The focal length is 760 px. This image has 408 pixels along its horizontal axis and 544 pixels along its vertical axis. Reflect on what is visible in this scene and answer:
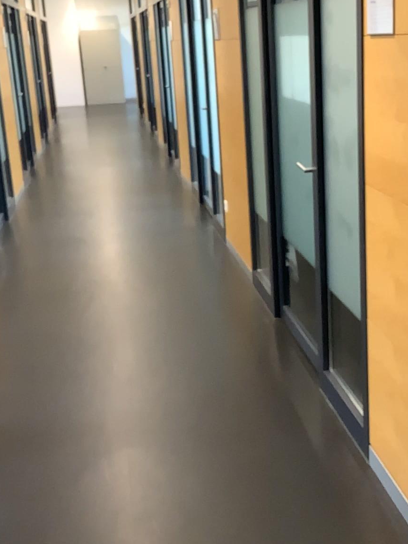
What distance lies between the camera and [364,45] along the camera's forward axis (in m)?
2.39

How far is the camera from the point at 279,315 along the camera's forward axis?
4.43m

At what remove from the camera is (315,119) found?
3047mm

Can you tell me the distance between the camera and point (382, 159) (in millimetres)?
2274

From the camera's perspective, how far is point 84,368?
389 cm

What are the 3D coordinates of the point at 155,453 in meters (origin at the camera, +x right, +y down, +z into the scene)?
(-0.19, 0.71, 3.07)

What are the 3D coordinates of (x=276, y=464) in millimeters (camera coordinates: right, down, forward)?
(277, 728, 2942)

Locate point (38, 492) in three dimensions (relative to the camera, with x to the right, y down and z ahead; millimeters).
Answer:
(-597, 798, 2881)

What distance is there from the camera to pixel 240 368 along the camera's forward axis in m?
3.78

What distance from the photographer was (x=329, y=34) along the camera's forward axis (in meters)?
2.95

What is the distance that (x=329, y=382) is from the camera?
355cm

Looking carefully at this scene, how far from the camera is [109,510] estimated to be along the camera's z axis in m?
2.74
